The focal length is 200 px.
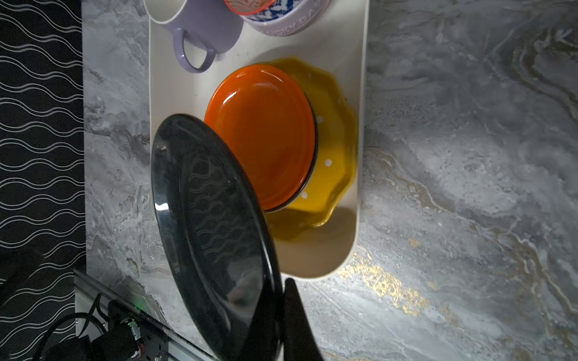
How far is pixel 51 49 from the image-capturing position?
0.499 m

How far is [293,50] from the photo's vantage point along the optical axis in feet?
0.818

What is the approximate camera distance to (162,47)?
259 mm

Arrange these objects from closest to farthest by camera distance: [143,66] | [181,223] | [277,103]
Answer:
1. [181,223]
2. [277,103]
3. [143,66]

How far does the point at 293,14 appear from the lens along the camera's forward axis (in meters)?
0.181

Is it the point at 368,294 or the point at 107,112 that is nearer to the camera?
the point at 368,294

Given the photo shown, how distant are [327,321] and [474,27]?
1.022ft

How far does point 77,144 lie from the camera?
556 millimetres

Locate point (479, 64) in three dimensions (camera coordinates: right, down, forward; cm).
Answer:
(17.2, -8.9, 17.4)

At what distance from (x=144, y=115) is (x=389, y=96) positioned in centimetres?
41.8

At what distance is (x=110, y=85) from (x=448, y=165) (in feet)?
2.017

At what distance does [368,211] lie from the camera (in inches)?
8.61

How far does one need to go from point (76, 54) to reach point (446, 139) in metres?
0.822

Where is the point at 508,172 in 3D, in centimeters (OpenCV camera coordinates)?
(19.1, -0.2, 16.8)

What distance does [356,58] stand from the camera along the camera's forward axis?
0.218m

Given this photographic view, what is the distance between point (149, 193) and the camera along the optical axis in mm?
396

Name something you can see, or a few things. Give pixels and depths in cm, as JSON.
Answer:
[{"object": "yellow scalloped plate", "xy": [331, 174], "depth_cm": 22.2}]

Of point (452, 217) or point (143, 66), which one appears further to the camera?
point (143, 66)
